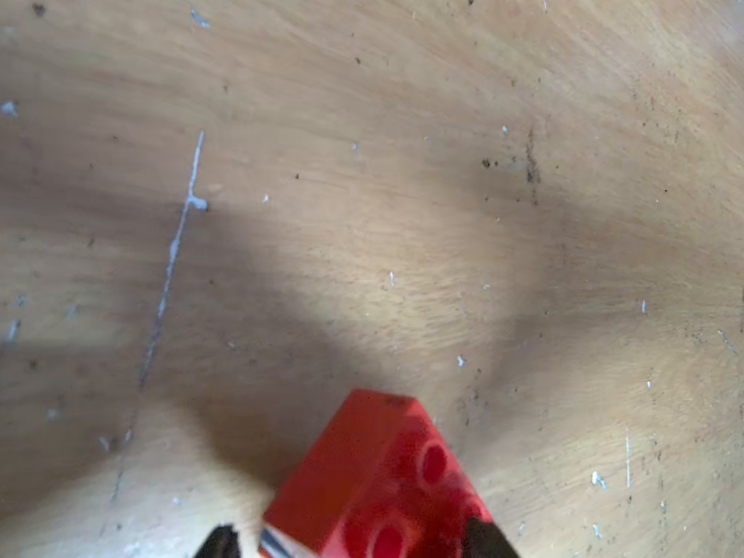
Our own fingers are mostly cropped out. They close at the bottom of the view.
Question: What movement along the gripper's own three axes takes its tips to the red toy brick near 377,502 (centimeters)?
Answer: right: 0.7 centimeters; up: 0.7 centimeters; forward: 0.4 centimeters

